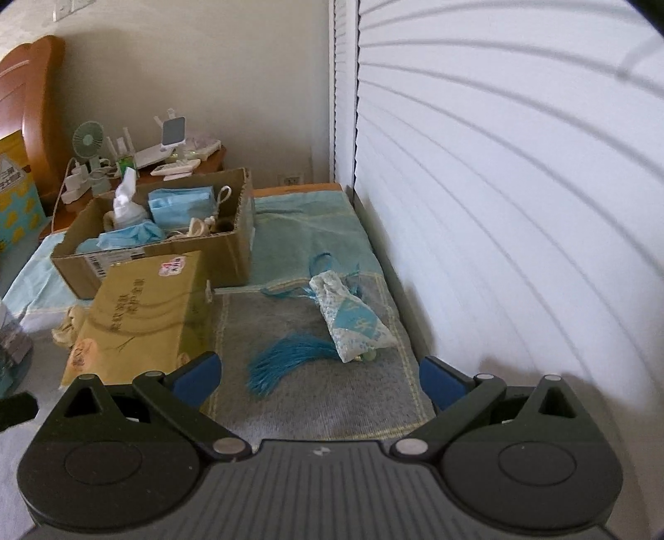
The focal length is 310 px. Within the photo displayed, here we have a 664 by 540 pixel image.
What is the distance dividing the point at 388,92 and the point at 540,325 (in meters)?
0.26

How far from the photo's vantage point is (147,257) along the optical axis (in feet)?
0.78

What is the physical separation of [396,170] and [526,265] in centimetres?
19.5

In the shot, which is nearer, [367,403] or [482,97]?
[482,97]

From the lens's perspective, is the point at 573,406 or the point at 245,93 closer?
the point at 573,406

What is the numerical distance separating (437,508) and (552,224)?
0.377 ft

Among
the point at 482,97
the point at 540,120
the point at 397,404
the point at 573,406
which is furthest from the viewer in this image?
the point at 397,404

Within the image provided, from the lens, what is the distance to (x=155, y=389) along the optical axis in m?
0.07

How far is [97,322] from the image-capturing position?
183 mm

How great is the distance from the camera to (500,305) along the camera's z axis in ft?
0.47

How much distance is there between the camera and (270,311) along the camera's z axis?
266 millimetres

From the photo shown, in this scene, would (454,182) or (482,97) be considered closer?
(482,97)

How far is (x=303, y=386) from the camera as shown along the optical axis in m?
0.21

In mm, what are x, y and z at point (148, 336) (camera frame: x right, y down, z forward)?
(-112, 33, 176)

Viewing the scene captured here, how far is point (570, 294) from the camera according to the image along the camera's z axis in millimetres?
93

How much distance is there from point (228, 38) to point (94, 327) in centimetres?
88.9

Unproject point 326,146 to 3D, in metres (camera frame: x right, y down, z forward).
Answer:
(0.015, -0.438, 0.910)

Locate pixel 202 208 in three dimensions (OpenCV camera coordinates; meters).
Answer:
(-0.138, -0.088, 0.330)

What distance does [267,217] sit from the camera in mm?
386

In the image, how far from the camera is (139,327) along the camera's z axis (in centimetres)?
18.0

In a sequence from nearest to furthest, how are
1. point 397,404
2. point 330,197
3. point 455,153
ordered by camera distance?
point 455,153 → point 397,404 → point 330,197

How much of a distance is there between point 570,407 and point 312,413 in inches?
6.51

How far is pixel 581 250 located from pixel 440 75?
150mm
